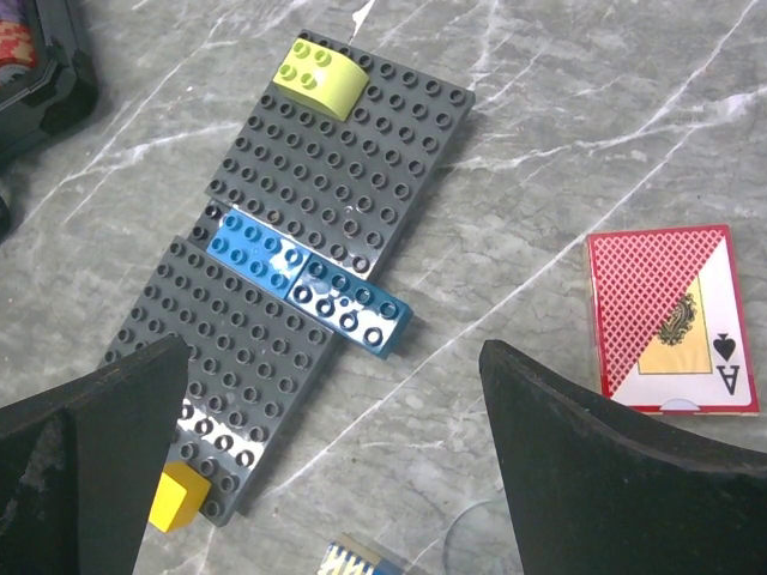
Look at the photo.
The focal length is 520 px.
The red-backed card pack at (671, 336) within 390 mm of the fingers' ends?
yep
